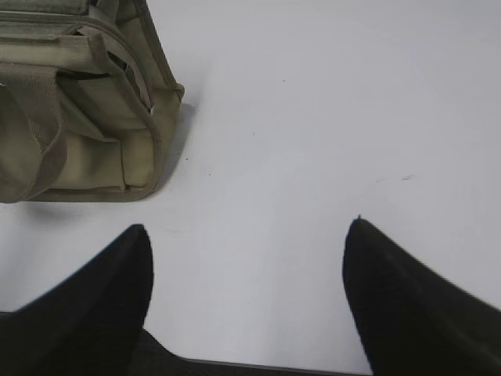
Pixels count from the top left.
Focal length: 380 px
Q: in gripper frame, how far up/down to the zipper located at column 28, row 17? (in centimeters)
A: In the gripper frame, the vertical correction needed to align with the zipper located at column 28, row 17 is 6.1cm up.
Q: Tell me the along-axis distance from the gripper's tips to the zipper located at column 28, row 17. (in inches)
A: Roughly 7.2in.
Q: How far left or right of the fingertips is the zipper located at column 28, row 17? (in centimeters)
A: Roughly 14.3cm to the left for the zipper located at column 28, row 17.
